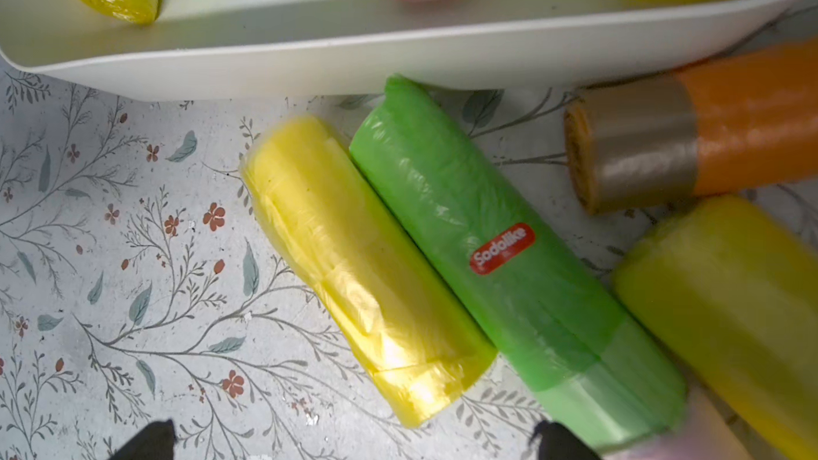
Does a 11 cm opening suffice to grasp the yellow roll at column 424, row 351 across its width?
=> yes
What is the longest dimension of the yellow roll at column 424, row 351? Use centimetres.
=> Tip to tip, the yellow roll at column 424, row 351 measures about 12.7 cm.
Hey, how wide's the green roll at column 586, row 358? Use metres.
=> The physical width of the green roll at column 586, row 358 comes out to 0.042 m.
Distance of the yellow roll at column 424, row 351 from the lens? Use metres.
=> The range from the camera to the yellow roll at column 424, row 351 is 0.148 m.
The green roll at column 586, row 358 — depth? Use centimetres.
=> The depth of the green roll at column 586, row 358 is 13.1 cm.
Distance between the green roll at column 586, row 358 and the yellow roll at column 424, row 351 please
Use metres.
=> The Euclidean distance from the green roll at column 586, row 358 to the yellow roll at column 424, row 351 measures 0.055 m.
